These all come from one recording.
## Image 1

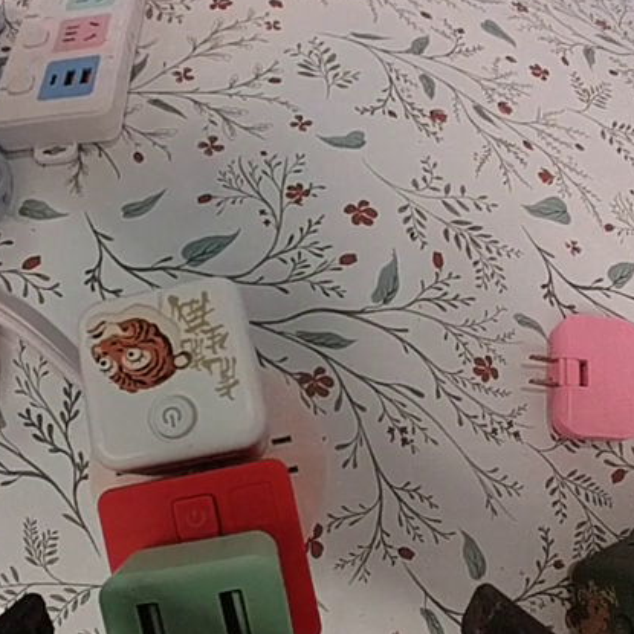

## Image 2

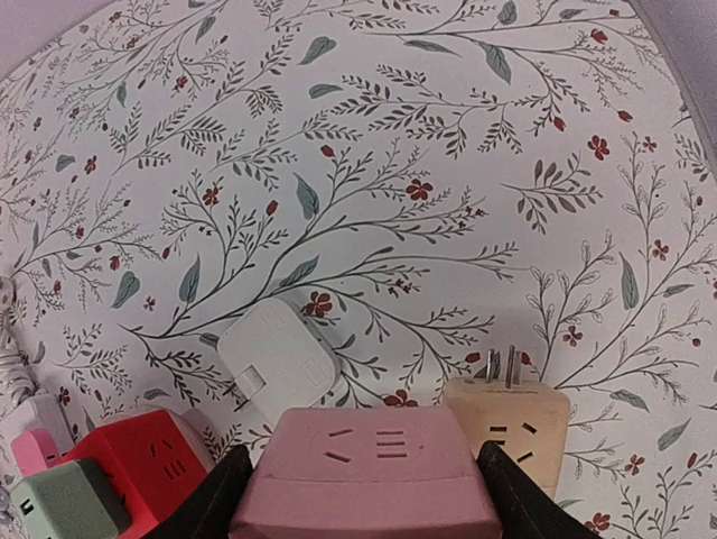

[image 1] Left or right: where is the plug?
left
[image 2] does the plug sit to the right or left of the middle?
right
